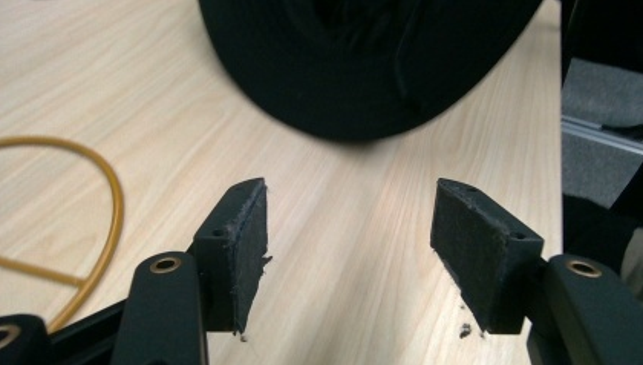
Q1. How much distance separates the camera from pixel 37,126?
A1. 22.9 centimeters.

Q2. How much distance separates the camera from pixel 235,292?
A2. 7.4 centimeters.

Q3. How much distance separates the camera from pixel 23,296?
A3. 16.1 centimeters.

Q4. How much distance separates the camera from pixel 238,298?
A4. 7.4 centimeters.

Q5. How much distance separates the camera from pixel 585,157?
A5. 113.6 centimeters.

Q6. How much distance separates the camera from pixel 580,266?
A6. 6.6 centimeters.

